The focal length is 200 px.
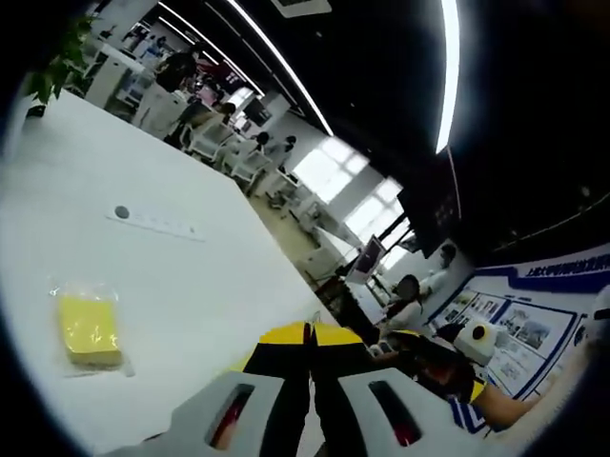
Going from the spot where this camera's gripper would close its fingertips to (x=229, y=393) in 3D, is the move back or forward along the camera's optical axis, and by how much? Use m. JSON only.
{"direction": "back", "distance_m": 0.079}

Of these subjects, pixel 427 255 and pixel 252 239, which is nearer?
pixel 252 239

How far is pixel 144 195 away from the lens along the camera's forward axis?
0.40 metres

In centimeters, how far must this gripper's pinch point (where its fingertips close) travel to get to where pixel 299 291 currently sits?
63.4

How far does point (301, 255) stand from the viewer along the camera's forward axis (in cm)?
372.5

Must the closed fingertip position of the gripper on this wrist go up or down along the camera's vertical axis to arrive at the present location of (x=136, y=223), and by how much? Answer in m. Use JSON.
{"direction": "up", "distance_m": 0.063}

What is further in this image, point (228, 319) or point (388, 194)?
point (388, 194)

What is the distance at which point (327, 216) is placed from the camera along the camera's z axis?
5.14 m

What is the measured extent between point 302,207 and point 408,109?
3.51 metres

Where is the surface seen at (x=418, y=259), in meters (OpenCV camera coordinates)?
(2.496, 0.698, 4.069)

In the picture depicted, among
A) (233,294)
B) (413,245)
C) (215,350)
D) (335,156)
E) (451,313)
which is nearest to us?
(215,350)

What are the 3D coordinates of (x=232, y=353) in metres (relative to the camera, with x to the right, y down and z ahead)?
(-0.142, 0.232, 0.302)

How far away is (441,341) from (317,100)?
5.36m

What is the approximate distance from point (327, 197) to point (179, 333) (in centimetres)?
529.3

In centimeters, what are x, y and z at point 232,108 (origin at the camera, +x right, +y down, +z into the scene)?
(-101.1, -158.7, 217.4)

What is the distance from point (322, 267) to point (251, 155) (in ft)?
6.60

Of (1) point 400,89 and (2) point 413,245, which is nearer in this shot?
(2) point 413,245

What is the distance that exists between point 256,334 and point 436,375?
0.38 metres

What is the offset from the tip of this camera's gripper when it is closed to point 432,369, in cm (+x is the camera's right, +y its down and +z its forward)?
(21.0, 18.7, 10.4)

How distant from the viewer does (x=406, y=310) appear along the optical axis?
1477mm

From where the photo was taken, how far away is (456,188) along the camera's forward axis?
0.81 metres

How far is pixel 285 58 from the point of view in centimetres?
298.0

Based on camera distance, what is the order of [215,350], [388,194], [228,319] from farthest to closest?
[388,194] > [228,319] > [215,350]

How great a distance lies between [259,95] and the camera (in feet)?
18.08

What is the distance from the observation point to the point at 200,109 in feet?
7.76

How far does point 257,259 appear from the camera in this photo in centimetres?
68.0

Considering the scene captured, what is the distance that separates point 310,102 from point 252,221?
14.882 ft
